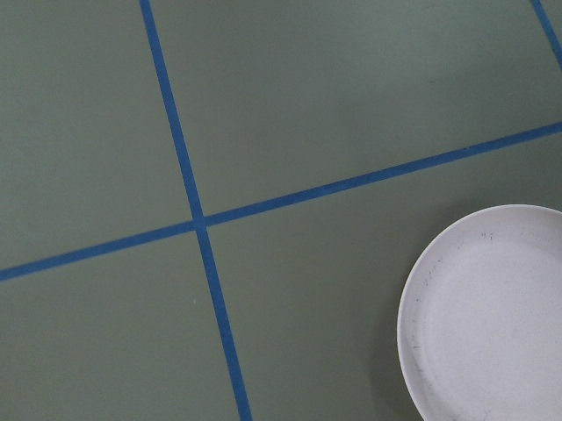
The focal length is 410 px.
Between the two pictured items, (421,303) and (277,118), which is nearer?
(421,303)

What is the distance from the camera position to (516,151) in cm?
39.7

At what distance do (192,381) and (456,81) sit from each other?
377 mm

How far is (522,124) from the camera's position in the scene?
40.2cm

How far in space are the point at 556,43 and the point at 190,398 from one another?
0.498 m

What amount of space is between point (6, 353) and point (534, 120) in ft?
1.747

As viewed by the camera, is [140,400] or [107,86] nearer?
[140,400]

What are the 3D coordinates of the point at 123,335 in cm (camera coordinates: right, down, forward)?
(-13.7, 10.6, 35.3)

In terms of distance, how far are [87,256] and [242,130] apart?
0.598 ft

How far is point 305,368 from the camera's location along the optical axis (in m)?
0.353

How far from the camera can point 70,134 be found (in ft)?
1.260

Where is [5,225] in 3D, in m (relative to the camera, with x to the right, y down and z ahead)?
(-0.248, 0.012, 0.367)

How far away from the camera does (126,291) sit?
1.180ft

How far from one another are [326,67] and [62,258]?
30.5 centimetres

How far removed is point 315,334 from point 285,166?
0.156 m

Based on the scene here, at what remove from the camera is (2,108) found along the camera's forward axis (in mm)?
387

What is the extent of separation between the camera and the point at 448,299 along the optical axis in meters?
0.363

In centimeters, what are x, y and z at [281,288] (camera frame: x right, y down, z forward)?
(0.0, 6.8, 36.5)

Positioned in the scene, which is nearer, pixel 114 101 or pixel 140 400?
pixel 140 400

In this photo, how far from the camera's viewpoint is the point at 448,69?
41.0 centimetres

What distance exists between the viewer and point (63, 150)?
1.251 feet
